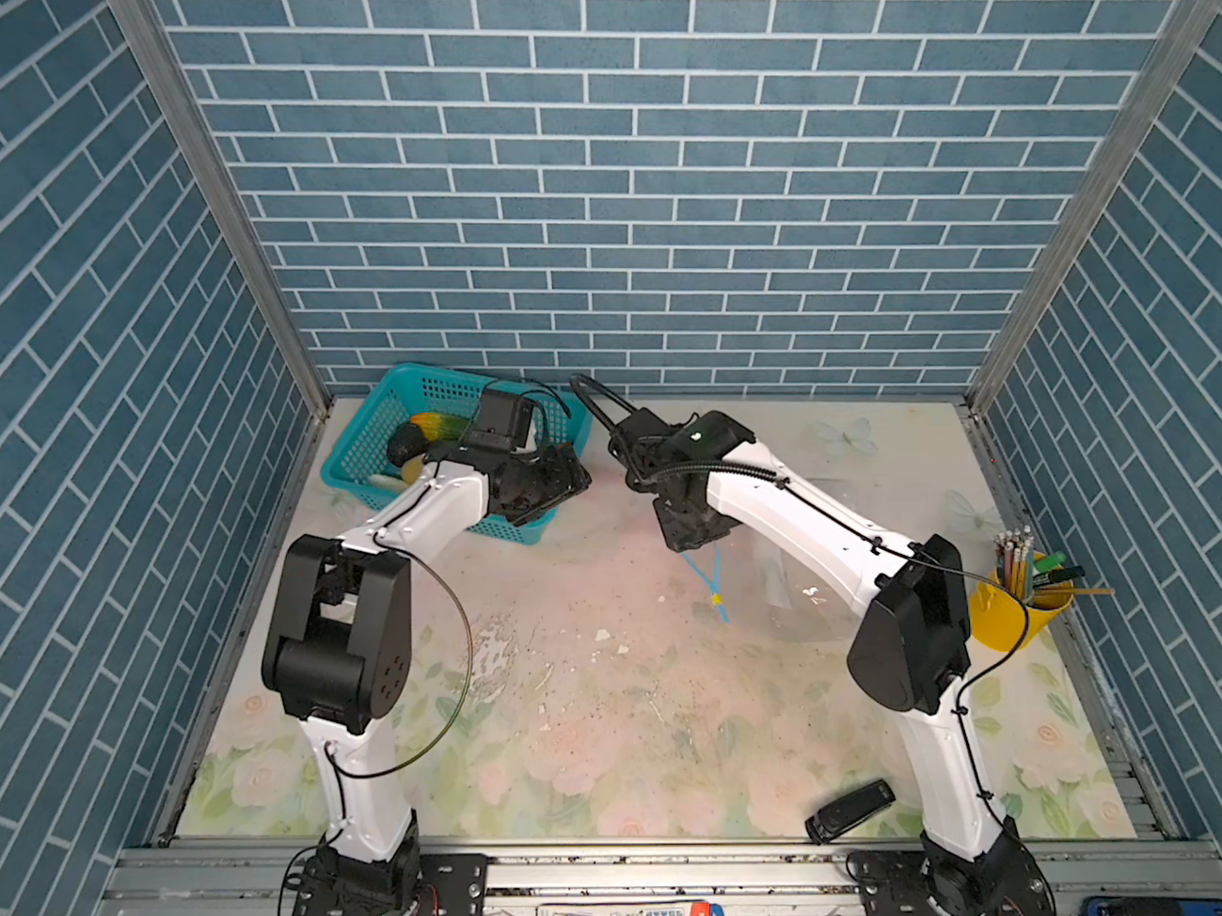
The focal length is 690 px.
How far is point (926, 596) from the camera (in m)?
0.586
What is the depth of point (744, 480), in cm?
61.6
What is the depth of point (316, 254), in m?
1.043
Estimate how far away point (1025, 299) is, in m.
1.101
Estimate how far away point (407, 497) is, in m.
0.622
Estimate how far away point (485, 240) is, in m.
1.029
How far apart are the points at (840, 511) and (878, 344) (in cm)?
69.0
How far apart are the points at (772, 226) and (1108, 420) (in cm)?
53.5
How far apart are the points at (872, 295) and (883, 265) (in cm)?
5.5
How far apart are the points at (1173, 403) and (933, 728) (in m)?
0.563
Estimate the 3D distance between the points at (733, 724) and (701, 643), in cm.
11.3
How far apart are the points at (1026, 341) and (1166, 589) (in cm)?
46.0
